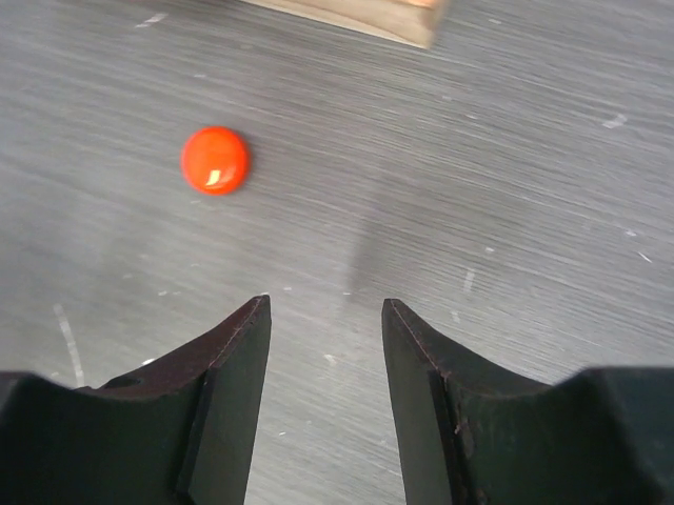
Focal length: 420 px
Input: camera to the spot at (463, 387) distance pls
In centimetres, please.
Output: Roughly 7cm.
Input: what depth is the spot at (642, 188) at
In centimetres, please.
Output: Roughly 26cm.
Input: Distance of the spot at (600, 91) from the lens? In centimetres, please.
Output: Roughly 26cm.
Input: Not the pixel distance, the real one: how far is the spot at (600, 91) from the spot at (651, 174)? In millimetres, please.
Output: Roughly 62mm.
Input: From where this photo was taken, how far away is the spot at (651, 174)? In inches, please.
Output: Roughly 10in.
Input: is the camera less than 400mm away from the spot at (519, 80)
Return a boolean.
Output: True
